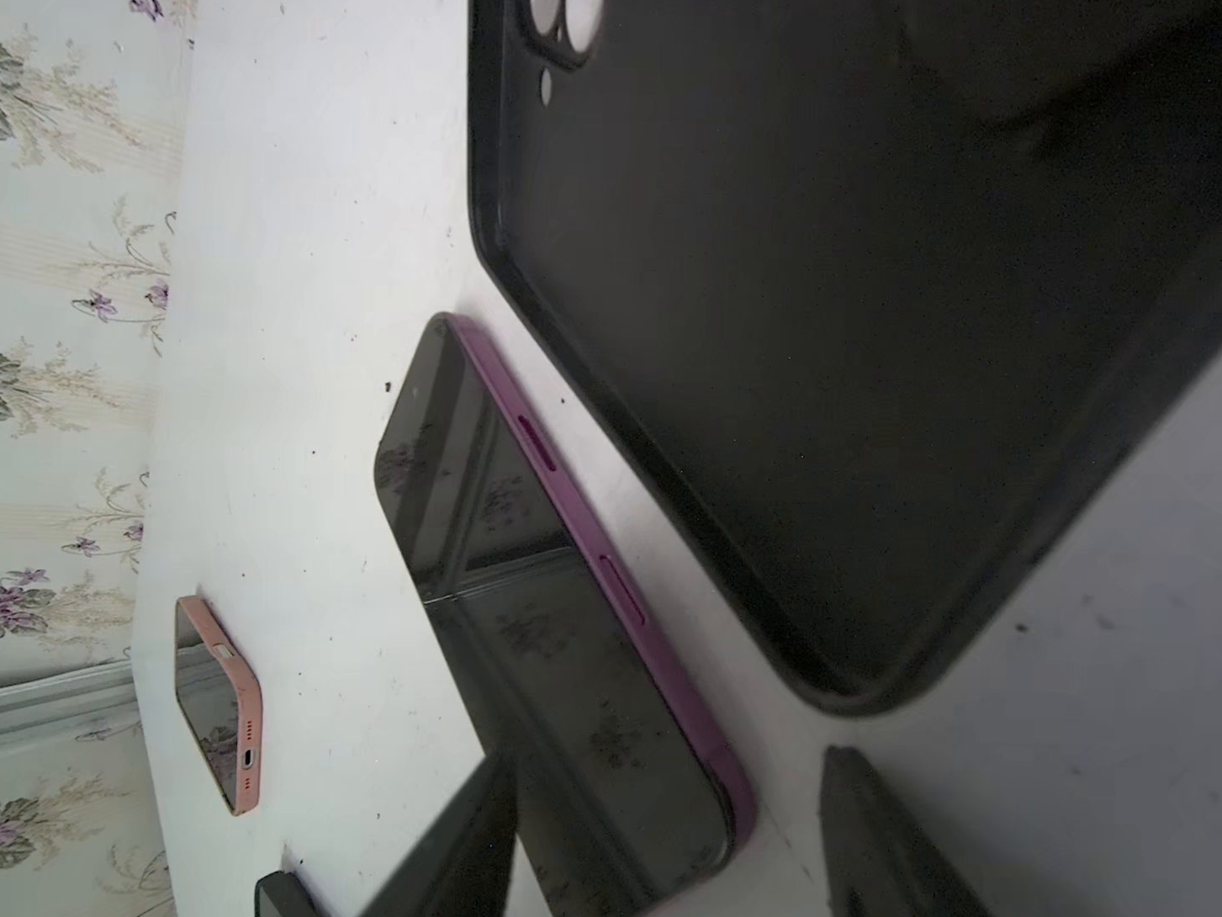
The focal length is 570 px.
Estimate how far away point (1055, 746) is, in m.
0.079
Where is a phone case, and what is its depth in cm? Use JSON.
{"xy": [709, 745], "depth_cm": 11.2}
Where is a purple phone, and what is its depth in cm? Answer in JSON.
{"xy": [579, 696], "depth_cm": 13.4}
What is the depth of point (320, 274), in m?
0.247
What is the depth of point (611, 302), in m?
0.113
